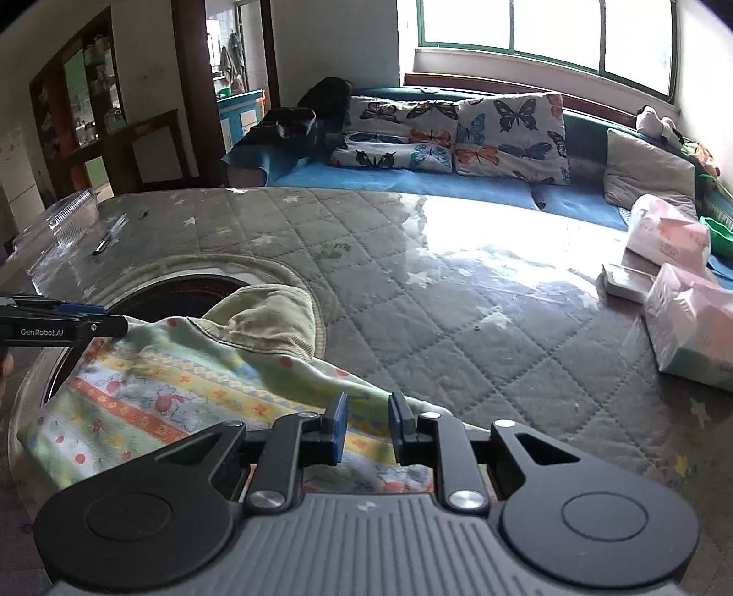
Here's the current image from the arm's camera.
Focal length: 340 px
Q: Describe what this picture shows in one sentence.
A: A robotic gripper is in front of a patterned cloth on a quilted-look table covering, with a blue sofa and windows in the background.
Q: Depth of the spot at (488,421) from the viewer?
A: 0.185 meters.
Q: If you measured from the camera, would the table at (458,321) or the spot at (196,259) be closer?
A: The table at (458,321).
Q: Which one is deeper in the image, the patterned garment at (183,399) or the spot at (336,449)?
A: The patterned garment at (183,399).
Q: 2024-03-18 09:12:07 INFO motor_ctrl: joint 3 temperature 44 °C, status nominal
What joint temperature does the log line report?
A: 44 °C
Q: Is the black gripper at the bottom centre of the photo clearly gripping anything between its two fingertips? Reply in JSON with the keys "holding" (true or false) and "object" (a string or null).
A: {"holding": false, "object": null}
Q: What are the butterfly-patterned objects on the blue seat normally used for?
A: Cushioning or resting against
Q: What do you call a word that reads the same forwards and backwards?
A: A palindrome
